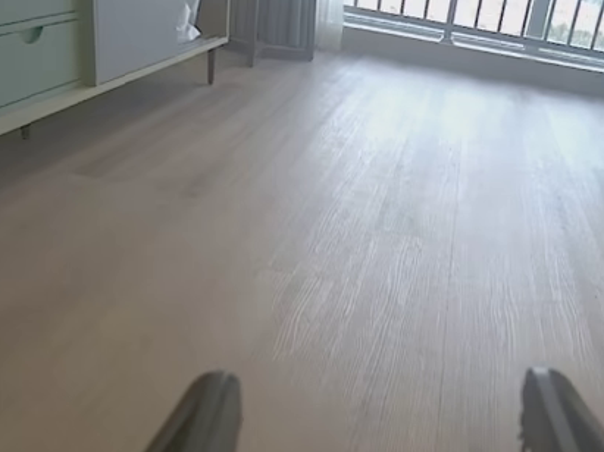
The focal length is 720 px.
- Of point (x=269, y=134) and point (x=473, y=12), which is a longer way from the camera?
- point (x=473, y=12)
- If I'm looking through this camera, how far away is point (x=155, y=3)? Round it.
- 2.1 m
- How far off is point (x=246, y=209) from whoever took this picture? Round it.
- 1.7 m
